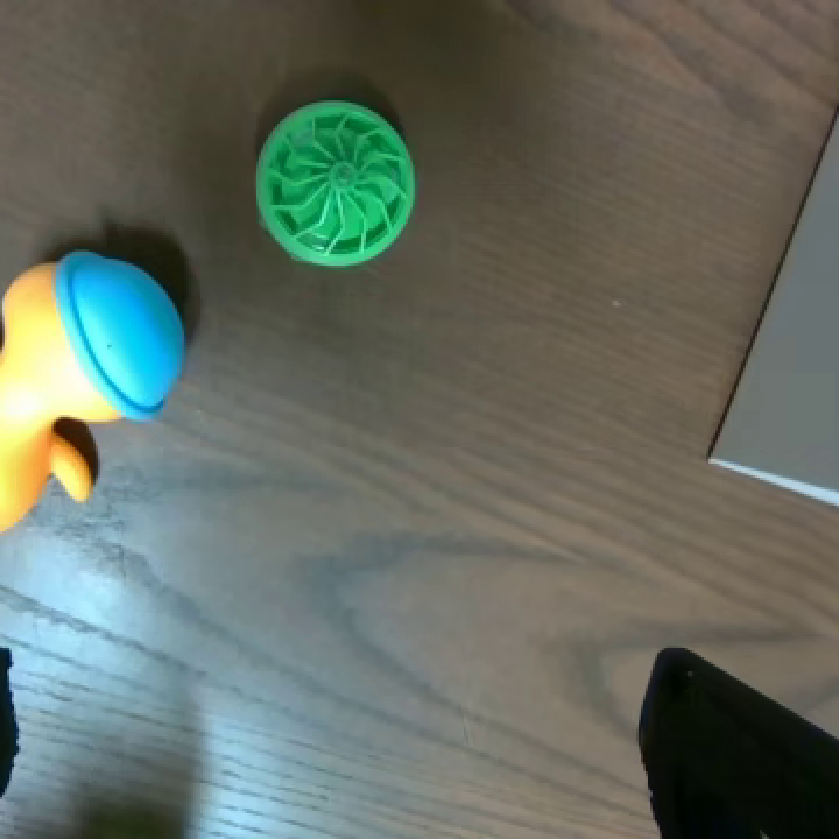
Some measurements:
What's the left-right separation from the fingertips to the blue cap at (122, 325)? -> That's 5.5 centimeters left.
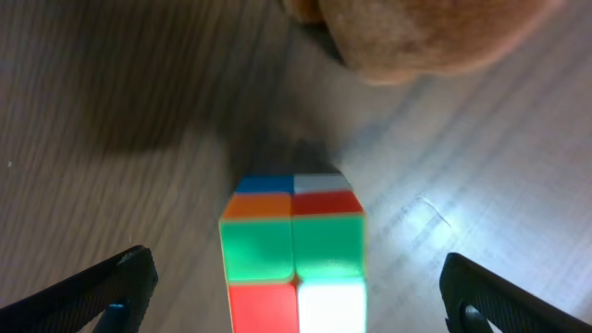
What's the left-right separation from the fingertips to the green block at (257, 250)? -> That's 1.2 centimeters left.
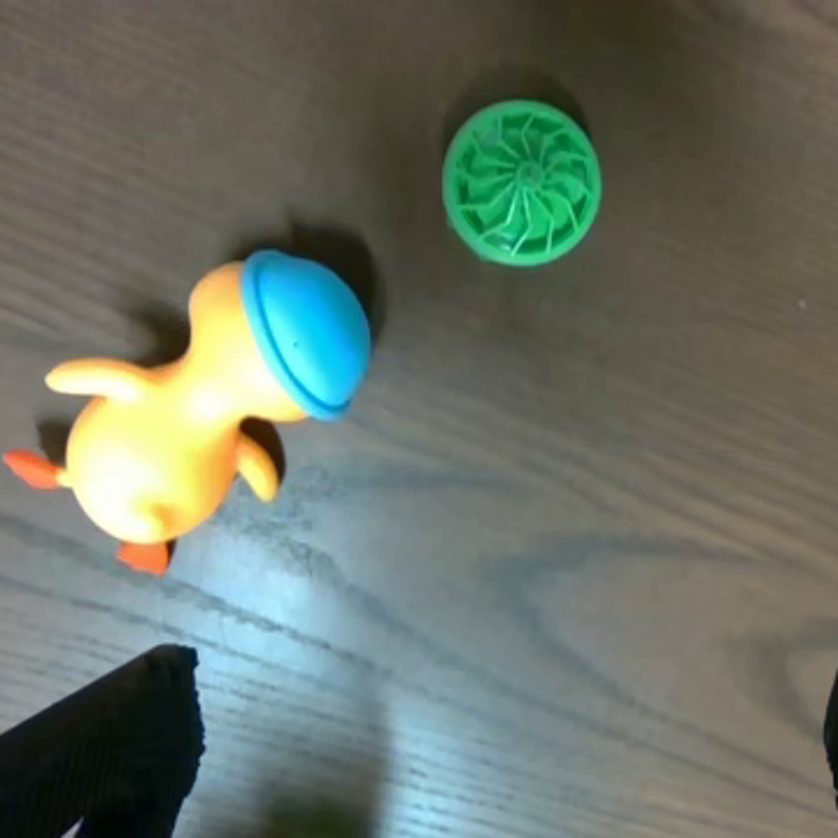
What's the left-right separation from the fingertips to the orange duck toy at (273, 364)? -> That's 6.4 centimeters left.
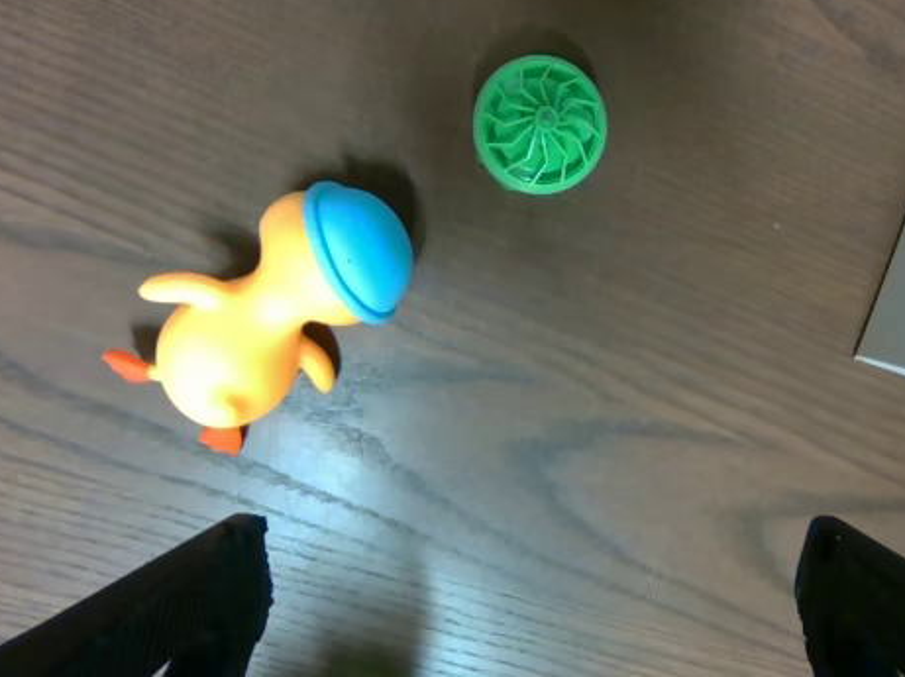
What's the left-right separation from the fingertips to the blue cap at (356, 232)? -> That's 5.6 centimeters left.
